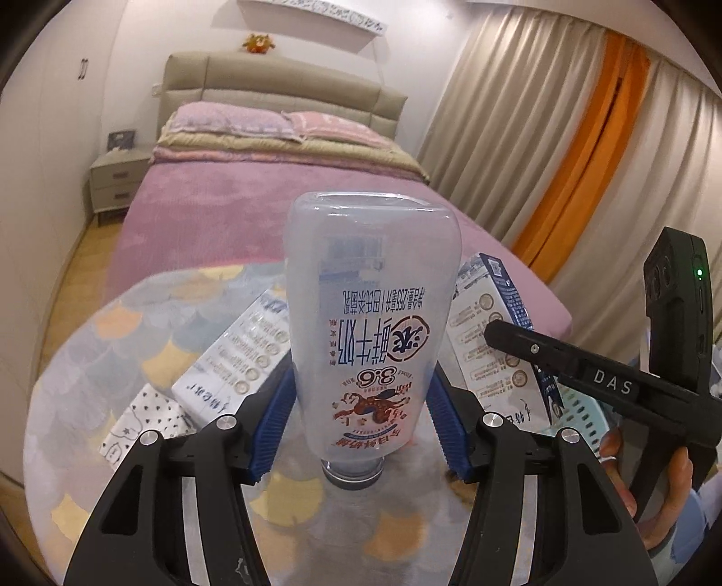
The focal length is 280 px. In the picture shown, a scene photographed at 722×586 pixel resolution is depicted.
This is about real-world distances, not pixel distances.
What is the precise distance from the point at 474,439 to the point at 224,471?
70mm

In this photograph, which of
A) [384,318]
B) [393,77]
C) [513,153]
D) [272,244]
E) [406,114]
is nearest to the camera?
[384,318]

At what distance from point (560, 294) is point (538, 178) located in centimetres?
82.9

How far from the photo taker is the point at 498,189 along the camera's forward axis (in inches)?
71.11

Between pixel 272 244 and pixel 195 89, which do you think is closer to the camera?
pixel 272 244

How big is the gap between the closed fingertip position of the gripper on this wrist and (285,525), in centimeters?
14.6

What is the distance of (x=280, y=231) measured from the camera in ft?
2.52

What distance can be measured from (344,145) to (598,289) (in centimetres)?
181.7

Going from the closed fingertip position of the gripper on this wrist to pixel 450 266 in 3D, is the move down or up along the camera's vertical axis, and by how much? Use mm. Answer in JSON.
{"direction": "up", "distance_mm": 45}

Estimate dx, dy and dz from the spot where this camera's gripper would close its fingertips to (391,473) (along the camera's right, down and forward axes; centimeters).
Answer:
(2.7, 11.7, 7.5)

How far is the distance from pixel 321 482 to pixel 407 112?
8.908 ft

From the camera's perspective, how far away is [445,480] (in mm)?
210

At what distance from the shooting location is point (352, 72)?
167.1 cm

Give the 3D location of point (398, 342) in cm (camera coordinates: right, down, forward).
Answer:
(1.2, 1.5, 9.1)

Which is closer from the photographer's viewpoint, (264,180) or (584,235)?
(264,180)

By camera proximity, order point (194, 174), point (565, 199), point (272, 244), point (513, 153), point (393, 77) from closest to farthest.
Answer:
point (272, 244)
point (194, 174)
point (565, 199)
point (513, 153)
point (393, 77)

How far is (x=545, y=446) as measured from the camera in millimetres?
63

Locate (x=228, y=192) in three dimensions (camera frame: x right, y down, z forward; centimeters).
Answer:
(-48.1, -38.5, 86.9)

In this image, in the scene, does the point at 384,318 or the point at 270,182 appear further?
the point at 270,182

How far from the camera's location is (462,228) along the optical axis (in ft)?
4.33

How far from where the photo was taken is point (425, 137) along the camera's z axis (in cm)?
236.5

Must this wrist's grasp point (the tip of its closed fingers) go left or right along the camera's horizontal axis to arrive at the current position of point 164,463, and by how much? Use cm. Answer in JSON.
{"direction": "left", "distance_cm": 5.5}

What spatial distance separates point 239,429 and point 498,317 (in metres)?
0.16

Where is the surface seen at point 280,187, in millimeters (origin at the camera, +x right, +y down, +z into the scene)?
(-320, -442, 1011)

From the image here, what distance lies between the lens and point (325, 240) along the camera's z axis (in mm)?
76

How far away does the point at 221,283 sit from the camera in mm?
293
